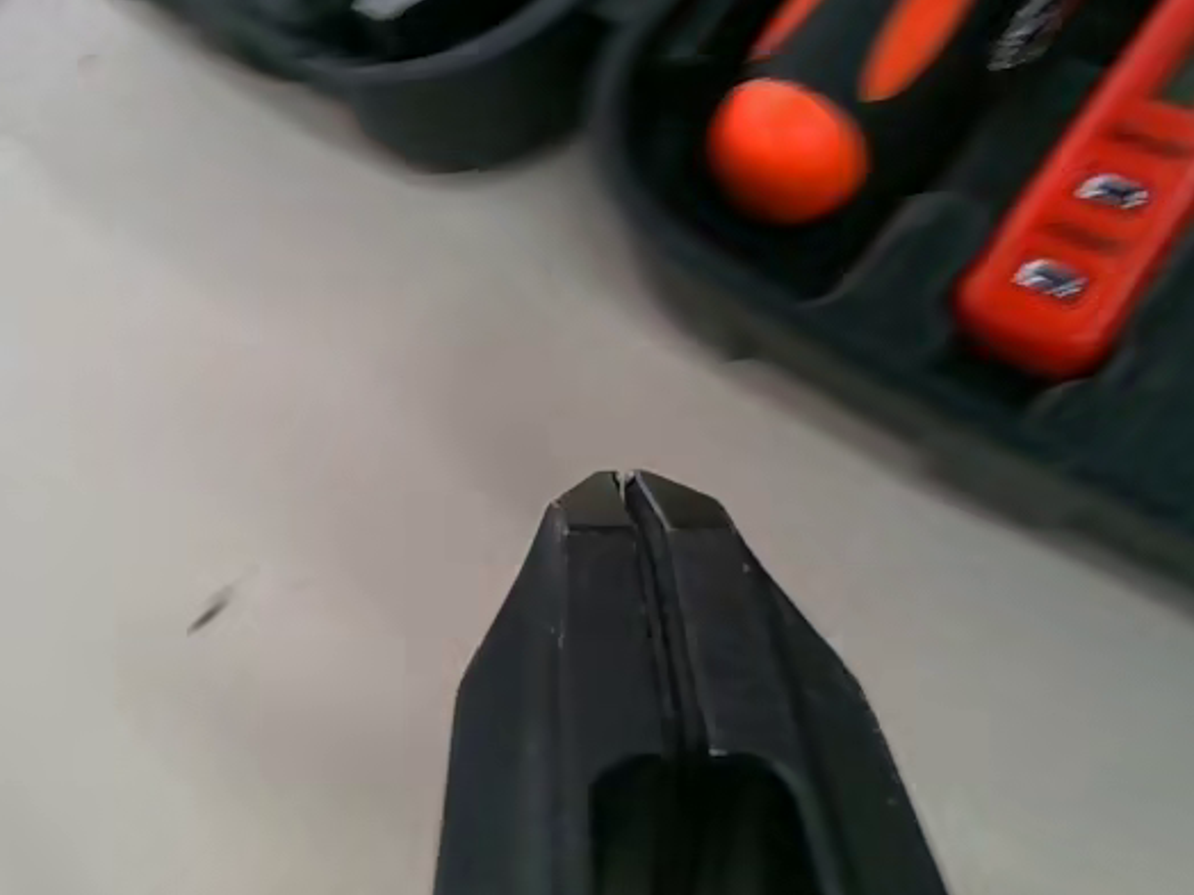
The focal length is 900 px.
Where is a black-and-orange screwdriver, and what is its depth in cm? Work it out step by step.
Position in the image: (867, 62)
Edges: (785, 1), (970, 109)
Apparent size = sqrt((970 - 785)^2 + (109 - 1)^2) = 214 px
Actual size ≈ 3.0 cm
Depth = focal length * actual size / apparent size = 900 * 3.0 / 214 = 12.6 cm
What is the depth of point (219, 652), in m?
0.131
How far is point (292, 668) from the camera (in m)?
0.127
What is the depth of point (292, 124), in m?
0.162
